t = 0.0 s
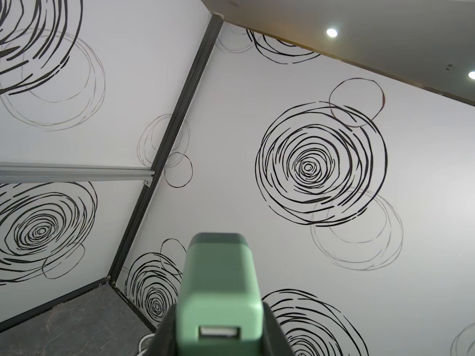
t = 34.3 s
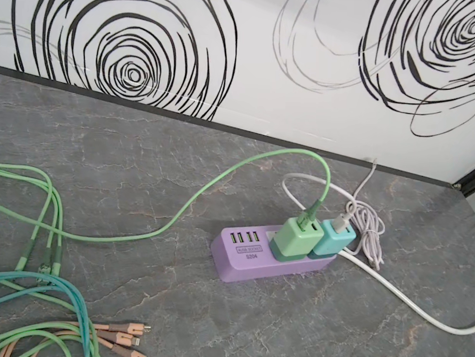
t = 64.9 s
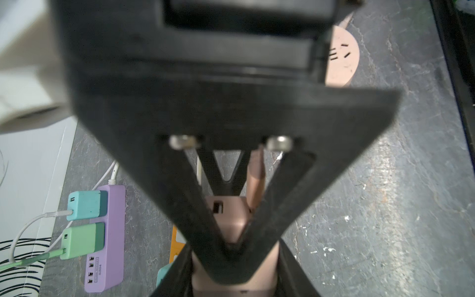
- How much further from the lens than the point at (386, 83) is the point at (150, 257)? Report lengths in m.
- About 0.069 m.
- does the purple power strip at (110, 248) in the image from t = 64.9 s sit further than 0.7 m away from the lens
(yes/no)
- No.
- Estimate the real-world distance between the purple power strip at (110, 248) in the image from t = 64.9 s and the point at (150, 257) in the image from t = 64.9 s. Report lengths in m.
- About 0.070 m.
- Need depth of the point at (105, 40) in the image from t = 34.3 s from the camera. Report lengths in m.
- About 0.442 m.
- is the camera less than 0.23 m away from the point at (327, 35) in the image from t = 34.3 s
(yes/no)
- No.
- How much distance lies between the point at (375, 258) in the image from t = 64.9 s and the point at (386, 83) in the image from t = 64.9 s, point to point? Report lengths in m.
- About 0.193 m.
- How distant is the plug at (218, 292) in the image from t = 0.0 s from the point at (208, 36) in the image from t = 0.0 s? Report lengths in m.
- About 0.822 m.
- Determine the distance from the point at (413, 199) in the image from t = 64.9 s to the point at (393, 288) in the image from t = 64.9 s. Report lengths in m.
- About 0.088 m.
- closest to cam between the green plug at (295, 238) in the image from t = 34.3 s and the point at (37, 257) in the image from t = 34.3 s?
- The point at (37, 257) in the image from t = 34.3 s.
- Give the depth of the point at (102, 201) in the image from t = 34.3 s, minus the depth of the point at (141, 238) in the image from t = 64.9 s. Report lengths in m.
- 0.057 m.
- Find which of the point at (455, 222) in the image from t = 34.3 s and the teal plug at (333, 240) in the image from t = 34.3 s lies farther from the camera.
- The point at (455, 222) in the image from t = 34.3 s.
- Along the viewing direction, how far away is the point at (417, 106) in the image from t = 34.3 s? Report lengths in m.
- About 0.634 m.
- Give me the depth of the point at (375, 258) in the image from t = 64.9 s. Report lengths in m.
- About 0.179 m.
